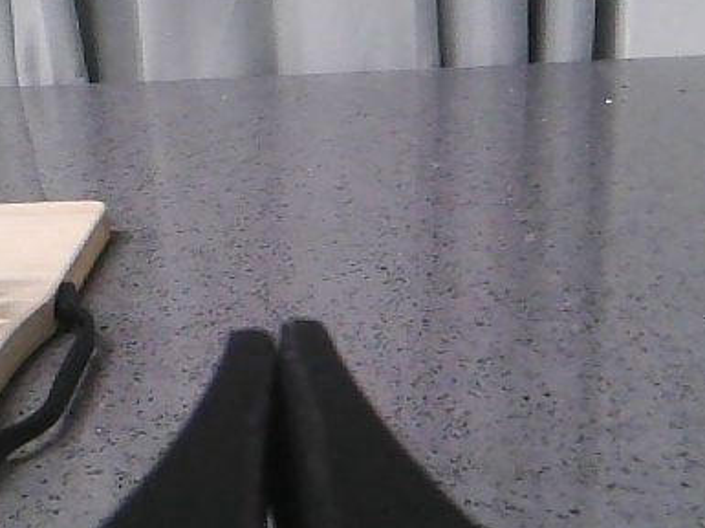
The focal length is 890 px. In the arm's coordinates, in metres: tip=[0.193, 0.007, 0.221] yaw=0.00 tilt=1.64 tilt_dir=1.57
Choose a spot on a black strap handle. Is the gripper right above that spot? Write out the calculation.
Black strap handle: at (72, 371)
Going straight down, the gripper lands: below the picture
Error right in the picture ≈ -0.082 m
Error up in the picture ≈ 0.168 m
Picture right, in the arm's axes = (cos(yaw), sin(yaw)) = (cos(0.00), sin(0.00)) = (1.000, 0.000)
Picture up, in the arm's axes = (-sin(yaw), cos(yaw)) = (0.000, 1.000)
Move = error right × picture right + error up × picture up = -0.082 × (1.000, 0.000) + 0.168 × (0.000, 1.000) = (-0.082, 0.168) m
New position = tip + move = (0.193, 0.007) + (-0.082, 0.168) = (0.111, 0.175) m
Length of the move = √((-0.082)² + 0.168²) = 0.187 m
Lined up (within 0.02 m)? 0.187 ≥ 0.02, so no
